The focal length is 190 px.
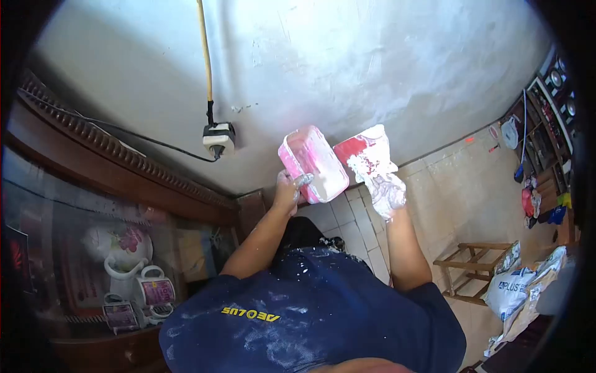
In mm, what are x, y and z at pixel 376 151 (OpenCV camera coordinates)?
(172, -64, 378)

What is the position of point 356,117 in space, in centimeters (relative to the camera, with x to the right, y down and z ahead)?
(20.7, -21.6, 59.8)

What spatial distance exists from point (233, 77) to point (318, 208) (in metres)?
1.166

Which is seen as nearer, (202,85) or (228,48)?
(228,48)

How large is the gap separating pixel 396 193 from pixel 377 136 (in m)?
0.125

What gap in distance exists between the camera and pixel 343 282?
0.292m

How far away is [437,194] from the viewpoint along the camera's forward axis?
1275 mm

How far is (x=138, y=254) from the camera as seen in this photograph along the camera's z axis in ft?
1.056

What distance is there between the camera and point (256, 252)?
0.389 meters

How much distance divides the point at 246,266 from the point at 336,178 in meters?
0.323

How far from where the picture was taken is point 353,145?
398mm

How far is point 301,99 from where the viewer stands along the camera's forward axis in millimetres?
454

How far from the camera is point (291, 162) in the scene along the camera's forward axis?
0.461 m

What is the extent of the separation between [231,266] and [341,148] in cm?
35.9

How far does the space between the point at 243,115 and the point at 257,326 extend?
42.6cm

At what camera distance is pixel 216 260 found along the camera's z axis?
554 millimetres

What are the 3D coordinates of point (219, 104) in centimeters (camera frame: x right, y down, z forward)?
(-16.8, -17.0, 37.5)

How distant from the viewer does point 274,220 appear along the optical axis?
0.421 meters

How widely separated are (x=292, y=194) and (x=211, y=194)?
337mm
